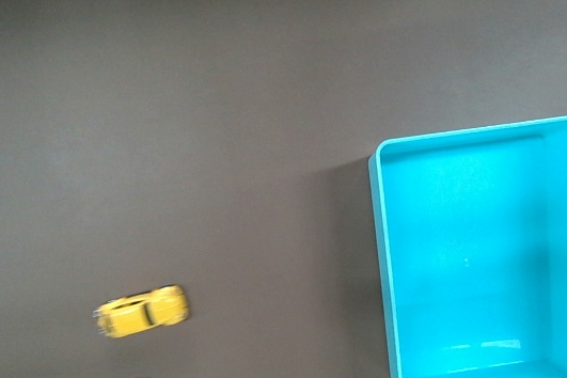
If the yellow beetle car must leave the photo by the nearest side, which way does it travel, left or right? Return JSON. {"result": "left"}
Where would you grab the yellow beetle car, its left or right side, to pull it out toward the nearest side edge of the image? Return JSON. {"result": "left"}
